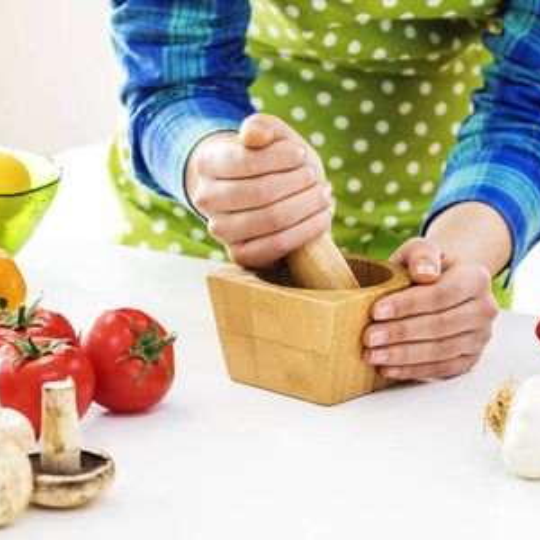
[request] So which is further, the wooden mortar at (303, 323) or the mushroom cap at (72, 483)?
[reply] the wooden mortar
[request] Looking at the picture, what's the actual width of the red tomato at (128, 359) in cm? Round it.
[reply] ~6 cm
[request] For the mushroom cap at (72, 483), is its width over 10 cm? Yes or no?
[reply] no
[request] Find the true width of the wooden mortar at (303, 323). In cm, please. Round it.
[reply] ~14 cm
[request] How wide is the mushroom at (65, 454) where the fingers would close on it in cm? Round it.
[reply] ~5 cm
[request] Work out which of the red tomato at (128, 359) and the mushroom at (65, 454) is closer to the camera.
[reply] the mushroom
[request] Please give distance of the red tomato at (128, 359) from the mushroom at (65, 454). In cm, please. Round it.
[reply] ~17 cm
